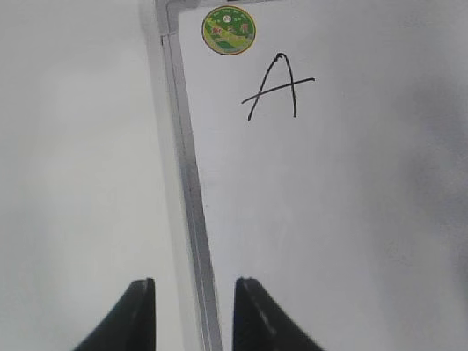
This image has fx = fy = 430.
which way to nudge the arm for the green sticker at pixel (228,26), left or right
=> right
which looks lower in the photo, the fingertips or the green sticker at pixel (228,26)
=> the fingertips
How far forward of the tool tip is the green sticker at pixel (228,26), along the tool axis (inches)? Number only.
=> 15
